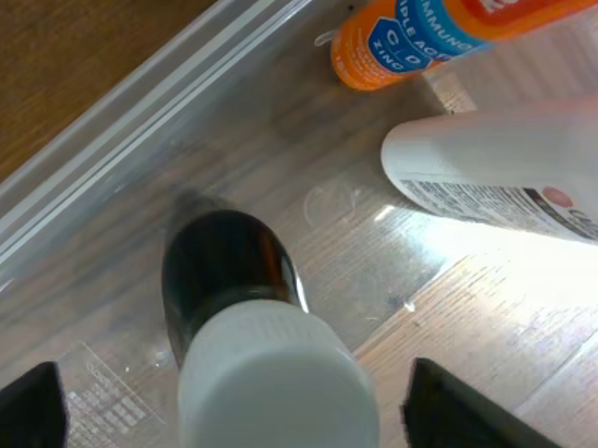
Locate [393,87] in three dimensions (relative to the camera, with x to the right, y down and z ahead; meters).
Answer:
(0.036, -0.054, 0.196)

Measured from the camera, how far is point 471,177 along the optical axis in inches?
5.59

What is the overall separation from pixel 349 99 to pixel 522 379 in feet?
0.478

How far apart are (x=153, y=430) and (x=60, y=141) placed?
11.6 centimetres

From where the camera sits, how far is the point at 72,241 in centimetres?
16.9

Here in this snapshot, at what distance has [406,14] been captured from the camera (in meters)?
0.133

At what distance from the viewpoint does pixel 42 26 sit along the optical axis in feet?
0.519

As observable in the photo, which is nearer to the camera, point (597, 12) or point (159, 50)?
point (159, 50)

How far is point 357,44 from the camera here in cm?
16.2

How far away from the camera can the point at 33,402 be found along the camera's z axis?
3.06 inches

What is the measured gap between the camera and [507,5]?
0.360 feet

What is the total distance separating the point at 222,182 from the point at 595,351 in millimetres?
187

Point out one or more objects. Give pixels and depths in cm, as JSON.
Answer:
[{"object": "orange tube", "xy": [463, 6], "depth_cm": 11.6}, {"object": "white bottle", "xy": [568, 170], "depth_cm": 11.4}, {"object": "white cap", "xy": [261, 372], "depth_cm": 7.4}]

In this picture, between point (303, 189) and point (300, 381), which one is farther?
point (303, 189)

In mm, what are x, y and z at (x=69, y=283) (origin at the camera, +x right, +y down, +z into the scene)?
(-84, 22, 170)

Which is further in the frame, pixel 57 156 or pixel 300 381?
pixel 57 156

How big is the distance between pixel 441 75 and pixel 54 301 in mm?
173

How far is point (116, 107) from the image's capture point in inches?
6.61
